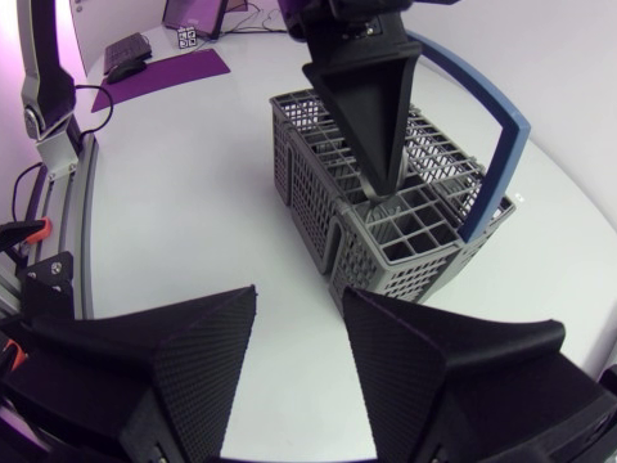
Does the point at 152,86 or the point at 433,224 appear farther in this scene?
the point at 152,86

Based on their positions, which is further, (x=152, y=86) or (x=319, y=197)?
(x=152, y=86)

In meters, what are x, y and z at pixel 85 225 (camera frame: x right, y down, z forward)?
(-0.279, -0.003, 0.289)

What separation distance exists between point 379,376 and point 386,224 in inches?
4.94

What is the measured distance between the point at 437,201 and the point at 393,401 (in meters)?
0.165

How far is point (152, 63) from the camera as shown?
26.23 inches

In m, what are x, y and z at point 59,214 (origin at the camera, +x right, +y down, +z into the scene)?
(-0.308, -0.017, 0.265)

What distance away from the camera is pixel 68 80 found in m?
0.264

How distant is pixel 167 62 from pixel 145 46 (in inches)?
7.80

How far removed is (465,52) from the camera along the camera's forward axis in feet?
1.986

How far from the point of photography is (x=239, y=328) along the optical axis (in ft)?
0.311

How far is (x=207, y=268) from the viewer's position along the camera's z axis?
289mm

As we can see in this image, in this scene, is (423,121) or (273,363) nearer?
(273,363)

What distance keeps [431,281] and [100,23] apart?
265.1 centimetres

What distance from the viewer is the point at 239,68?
619 millimetres

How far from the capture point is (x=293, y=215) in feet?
1.025

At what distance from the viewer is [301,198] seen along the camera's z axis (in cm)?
27.1
